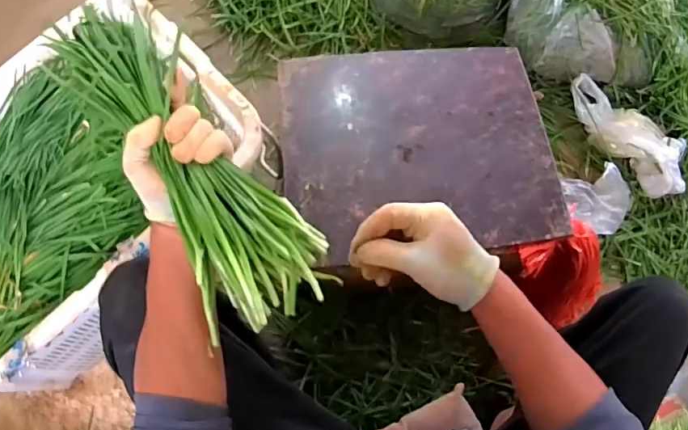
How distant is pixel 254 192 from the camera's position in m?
0.444

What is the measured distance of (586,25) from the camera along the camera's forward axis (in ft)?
3.113

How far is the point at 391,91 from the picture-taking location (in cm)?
81.7

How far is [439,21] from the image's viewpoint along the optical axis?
108.9 centimetres

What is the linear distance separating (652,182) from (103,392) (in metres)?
1.250

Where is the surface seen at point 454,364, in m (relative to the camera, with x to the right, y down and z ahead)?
(0.200, 0.276, 0.865)

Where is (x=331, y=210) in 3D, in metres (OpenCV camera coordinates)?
(-0.019, -0.007, 0.740)

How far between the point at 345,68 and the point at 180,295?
0.522m

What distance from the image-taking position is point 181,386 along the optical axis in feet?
1.400

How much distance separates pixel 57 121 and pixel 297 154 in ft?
1.359

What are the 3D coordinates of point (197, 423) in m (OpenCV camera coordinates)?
(-0.133, 0.198, 0.421)

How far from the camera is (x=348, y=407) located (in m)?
0.833

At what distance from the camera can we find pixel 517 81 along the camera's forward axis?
82.7cm

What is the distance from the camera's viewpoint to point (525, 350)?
1.381ft

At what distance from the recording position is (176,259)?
0.459m
